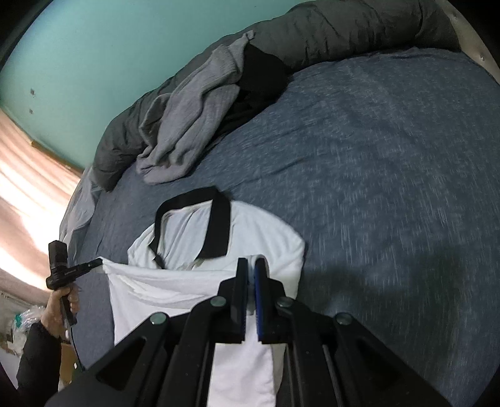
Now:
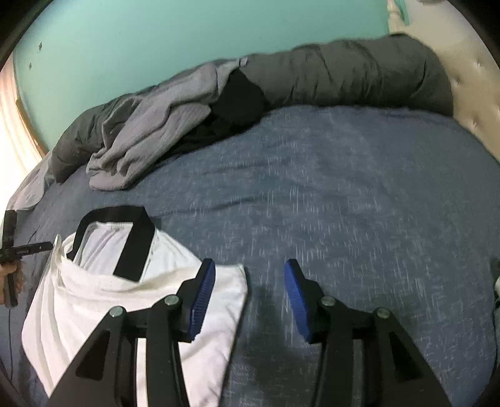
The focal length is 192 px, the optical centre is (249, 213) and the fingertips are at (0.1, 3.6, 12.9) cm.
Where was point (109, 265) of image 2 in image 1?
[196, 241]
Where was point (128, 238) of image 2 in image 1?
[210, 212]
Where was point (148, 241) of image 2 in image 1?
[227, 211]
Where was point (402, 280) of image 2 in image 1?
[427, 210]
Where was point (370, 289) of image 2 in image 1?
[402, 217]
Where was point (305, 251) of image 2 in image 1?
[351, 193]
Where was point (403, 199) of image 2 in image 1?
[422, 140]
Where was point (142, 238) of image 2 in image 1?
[221, 211]
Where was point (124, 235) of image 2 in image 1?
[203, 213]
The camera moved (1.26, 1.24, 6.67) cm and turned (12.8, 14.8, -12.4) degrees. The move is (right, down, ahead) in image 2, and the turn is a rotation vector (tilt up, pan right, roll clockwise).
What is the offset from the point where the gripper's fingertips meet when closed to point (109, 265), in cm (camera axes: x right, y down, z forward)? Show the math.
Match in image 1: (196, 241)
Lens distortion: too large to triangulate
Depth ≈ 21.6 cm
Right of the camera ≈ -20.4 cm
Down from the camera ≈ 7.6 cm
From the fingertips = (right, down, depth) - fingertips = (-20.4, 7.6, 21.6) - (0.1, 3.6, 12.9) = (-20.5, 4.0, 8.7) cm
Between the fingers? no
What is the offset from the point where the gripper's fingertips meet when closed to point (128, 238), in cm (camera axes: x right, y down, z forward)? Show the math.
Match in image 1: (210, 212)
Lens distortion: too large to triangulate
Depth ≈ 22.4 cm
Right of the camera ≈ -16.7 cm
Down from the camera ≈ 3.4 cm
From the fingertips = (right, down, depth) - fingertips = (-16.7, 3.4, 22.4) - (0.1, 3.6, 12.9) = (-16.8, -0.2, 9.5) cm
Between the fingers? no
